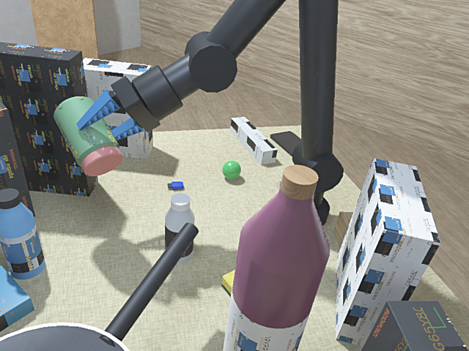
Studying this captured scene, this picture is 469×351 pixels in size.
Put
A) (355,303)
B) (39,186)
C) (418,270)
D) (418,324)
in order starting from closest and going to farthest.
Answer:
1. (418,324)
2. (418,270)
3. (355,303)
4. (39,186)

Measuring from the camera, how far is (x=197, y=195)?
2.598 feet

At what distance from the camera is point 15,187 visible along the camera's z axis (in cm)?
63.8

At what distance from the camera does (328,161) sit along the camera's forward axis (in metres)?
0.656

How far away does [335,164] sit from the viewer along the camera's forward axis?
66.3 cm

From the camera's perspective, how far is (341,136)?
3000mm

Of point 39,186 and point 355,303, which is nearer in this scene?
point 355,303

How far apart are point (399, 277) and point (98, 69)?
66.8 cm

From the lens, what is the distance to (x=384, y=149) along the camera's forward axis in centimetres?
288.9

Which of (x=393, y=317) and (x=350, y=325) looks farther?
(x=350, y=325)

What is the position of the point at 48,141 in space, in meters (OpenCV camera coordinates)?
(-0.336, -0.062, 0.685)

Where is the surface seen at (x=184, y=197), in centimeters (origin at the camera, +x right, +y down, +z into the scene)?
(-7.8, 3.4, 58.9)

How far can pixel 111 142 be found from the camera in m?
0.558

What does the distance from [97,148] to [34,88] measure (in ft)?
0.624

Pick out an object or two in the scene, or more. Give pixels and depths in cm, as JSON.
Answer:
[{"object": "box", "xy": [253, 140], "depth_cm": 93.4}, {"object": "ball", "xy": [231, 170], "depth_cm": 82.5}]

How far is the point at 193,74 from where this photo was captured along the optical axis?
1.812 ft

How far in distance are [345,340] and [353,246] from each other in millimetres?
133

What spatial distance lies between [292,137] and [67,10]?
91.75 inches
